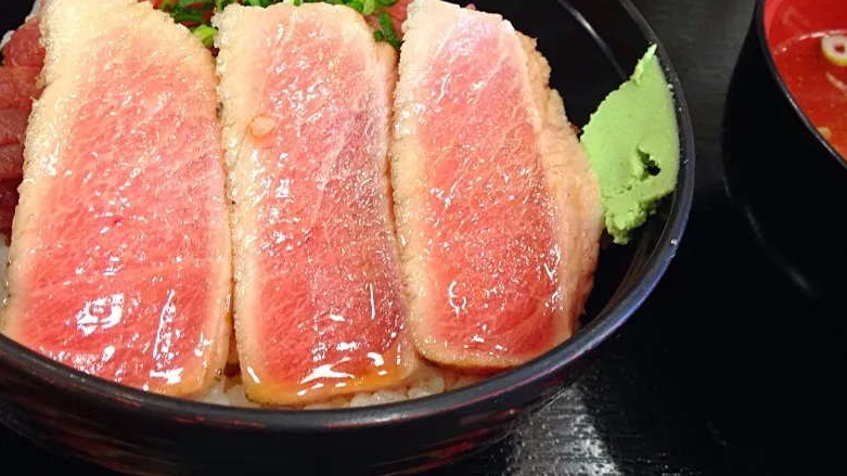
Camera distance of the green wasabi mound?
about 23.9 cm
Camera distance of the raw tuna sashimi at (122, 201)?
about 21.5 cm
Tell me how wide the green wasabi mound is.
about 2.0 cm
